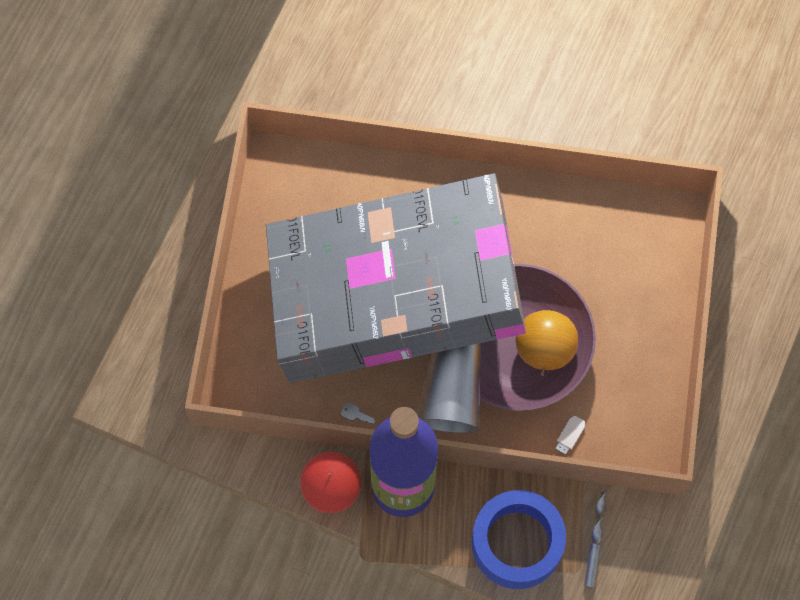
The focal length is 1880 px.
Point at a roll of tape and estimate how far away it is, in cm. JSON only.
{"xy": [530, 508], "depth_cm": 221.3}
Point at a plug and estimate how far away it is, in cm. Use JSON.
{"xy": [570, 434], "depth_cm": 226.7}
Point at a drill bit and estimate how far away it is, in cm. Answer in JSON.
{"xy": [595, 544], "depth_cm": 222.2}
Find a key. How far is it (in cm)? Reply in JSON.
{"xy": [355, 414], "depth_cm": 228.0}
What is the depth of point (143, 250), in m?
3.14
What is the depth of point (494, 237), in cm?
219.4
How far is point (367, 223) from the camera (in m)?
2.25
